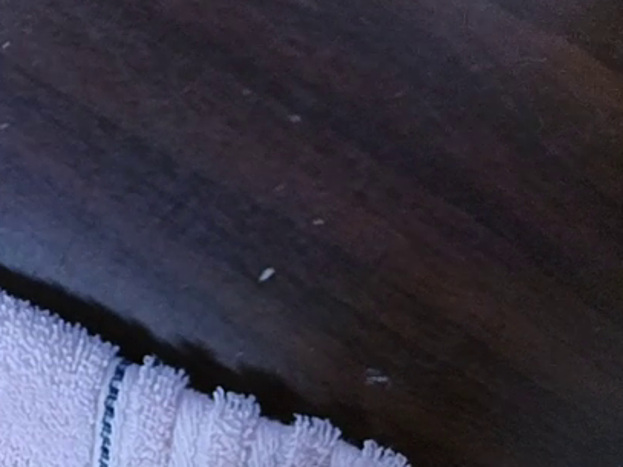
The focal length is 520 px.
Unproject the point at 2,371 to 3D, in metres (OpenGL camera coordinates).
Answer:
(-0.067, -0.030, -0.096)

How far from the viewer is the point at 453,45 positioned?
0.282 feet

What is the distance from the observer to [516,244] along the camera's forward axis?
87 mm

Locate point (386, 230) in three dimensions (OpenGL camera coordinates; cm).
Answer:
(1.3, 0.1, -8.9)

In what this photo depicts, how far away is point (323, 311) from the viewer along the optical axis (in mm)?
91

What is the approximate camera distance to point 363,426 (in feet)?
0.301

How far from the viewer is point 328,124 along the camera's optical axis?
0.294ft

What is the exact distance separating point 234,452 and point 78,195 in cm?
5.9

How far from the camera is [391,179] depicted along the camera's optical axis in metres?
0.089

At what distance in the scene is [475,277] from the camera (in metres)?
0.088

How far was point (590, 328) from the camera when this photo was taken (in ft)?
0.281

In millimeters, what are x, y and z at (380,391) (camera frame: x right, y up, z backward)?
(13, -28, -91)

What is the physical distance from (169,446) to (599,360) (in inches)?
3.32

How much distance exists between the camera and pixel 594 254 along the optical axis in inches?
3.35

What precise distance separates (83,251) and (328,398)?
0.183 ft

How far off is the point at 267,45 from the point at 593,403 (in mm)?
90

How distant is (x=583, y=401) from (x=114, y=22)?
4.63 inches
